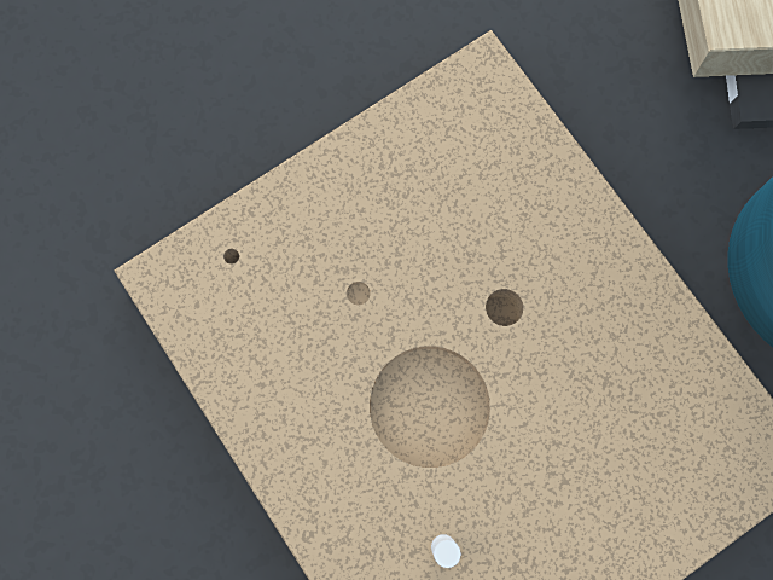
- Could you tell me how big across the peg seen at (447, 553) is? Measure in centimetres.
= 0.7
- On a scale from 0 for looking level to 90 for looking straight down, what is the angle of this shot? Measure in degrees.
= 79
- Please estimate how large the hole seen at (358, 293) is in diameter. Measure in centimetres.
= 0.7
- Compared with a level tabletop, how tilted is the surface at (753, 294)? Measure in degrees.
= 85
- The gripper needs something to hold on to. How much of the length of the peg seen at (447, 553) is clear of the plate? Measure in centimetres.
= 1.5
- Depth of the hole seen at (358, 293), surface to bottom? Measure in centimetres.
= 0.3
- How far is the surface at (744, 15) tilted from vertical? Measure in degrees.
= 82
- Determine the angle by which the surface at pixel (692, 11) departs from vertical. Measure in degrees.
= 0
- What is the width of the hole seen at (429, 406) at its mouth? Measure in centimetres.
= 3.7
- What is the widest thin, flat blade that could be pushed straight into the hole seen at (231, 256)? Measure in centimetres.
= 0.5
